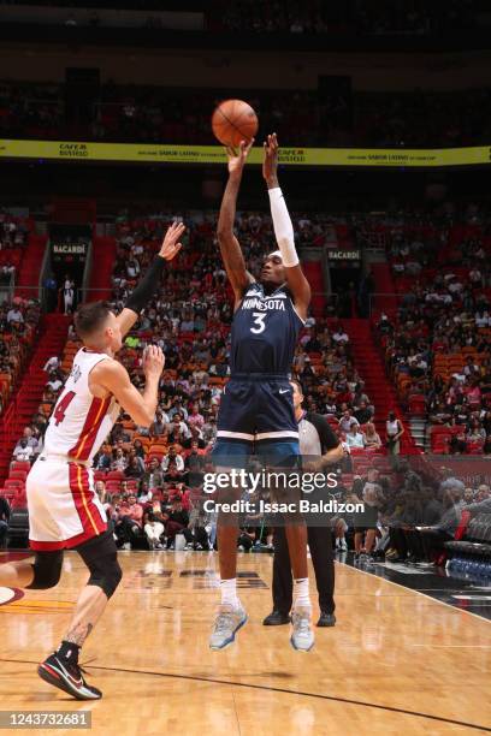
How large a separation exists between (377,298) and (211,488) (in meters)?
13.3

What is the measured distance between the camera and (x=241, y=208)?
32.2 m

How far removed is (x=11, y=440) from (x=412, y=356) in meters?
10.0

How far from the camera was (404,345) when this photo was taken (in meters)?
24.8

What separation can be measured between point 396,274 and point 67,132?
36.5 ft

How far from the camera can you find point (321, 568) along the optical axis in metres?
7.70

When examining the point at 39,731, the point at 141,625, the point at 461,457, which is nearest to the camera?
the point at 39,731

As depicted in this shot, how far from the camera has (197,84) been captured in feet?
108

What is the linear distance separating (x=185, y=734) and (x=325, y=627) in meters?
3.59

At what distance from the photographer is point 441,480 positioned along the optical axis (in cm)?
1608

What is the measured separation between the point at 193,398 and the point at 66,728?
17227 mm

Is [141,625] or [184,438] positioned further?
[184,438]

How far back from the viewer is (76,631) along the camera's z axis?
15.5 feet

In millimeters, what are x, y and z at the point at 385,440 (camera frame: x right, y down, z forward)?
(3175, 1649, 21875)

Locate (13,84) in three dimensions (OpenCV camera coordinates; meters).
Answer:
(-7.70, -9.42, 32.09)

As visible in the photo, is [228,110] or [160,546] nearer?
[228,110]

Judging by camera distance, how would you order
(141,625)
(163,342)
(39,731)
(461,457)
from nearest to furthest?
(39,731) < (141,625) < (461,457) < (163,342)

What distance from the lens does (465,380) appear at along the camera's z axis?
74.6 ft

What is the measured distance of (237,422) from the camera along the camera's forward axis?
218 inches

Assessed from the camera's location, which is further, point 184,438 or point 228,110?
point 184,438

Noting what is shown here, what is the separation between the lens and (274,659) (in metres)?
5.83

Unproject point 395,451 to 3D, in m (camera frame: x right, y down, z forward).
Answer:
(2.99, 1.67, 19.28)

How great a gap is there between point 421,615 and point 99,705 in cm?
432
